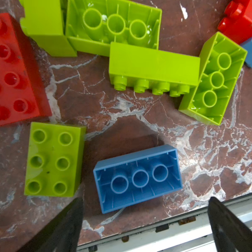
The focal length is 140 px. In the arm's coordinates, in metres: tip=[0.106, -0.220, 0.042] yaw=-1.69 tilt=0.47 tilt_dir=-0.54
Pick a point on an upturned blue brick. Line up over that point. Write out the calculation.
Upturned blue brick: at (138, 177)
Spot straight below the gripper: (139, 193)
Offset right in the picture ≈ 0.001 m
Offset up in the picture ≈ 0.010 m
Picture right, in the arm's axes = (cos(yaw), sin(yaw)) = (cos(-1.69), sin(-1.69)) = (-0.119, -0.993)
Picture up, in the arm's axes = (-sin(yaw), cos(yaw)) = (0.993, -0.119)
Move = offset right × picture right + offset up × picture up = 0.001 × (-0.119, -0.993) + 0.010 × (0.993, -0.119) = (0.010, -0.002) m
New position = tip + move = (0.106, -0.220) + (0.010, -0.002) = (0.116, -0.222) m
Distance to move = √(0.010² + (-0.002)²) = 0.010 m
Lined up to begin with (within 0.02 m)? 0.010 < 0.02, so yes
